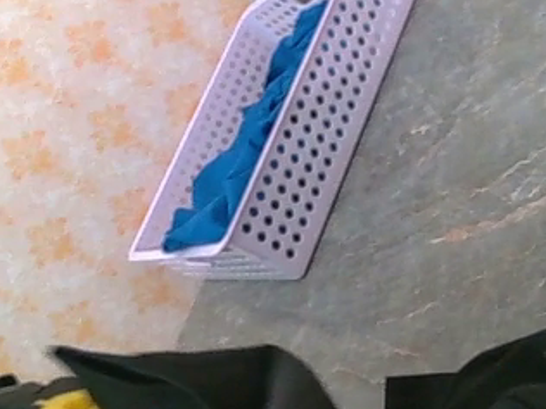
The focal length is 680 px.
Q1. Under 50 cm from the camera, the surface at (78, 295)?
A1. No.

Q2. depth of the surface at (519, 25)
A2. 49.3 cm.

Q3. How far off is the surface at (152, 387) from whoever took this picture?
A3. 19.5 cm.

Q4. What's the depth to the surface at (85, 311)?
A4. 74.5 cm.

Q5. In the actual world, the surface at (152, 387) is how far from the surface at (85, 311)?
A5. 58.0 cm.

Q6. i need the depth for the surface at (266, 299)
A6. 60.6 cm.

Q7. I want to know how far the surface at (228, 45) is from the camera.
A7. 81.8 cm.

